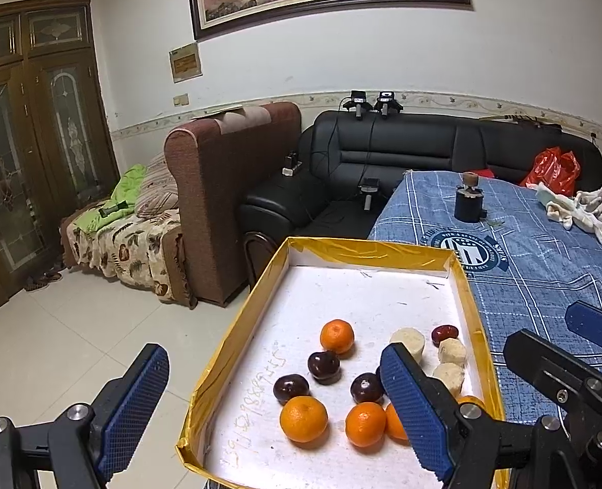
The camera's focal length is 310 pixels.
The distance between the lens and the surface at column 61, row 392 is 1.02 m.
The surface at column 137, row 335 and the surface at column 86, row 291 sit about 0.75 m from each other.
The depth of the surface at column 86, row 291 is 1.76 m.
The 3D distance between the surface at column 61, row 392 and the surface at column 378, row 31 comes to 2.54 m.
Looking through the camera, the surface at column 396, row 246 is about 0.39 m away.
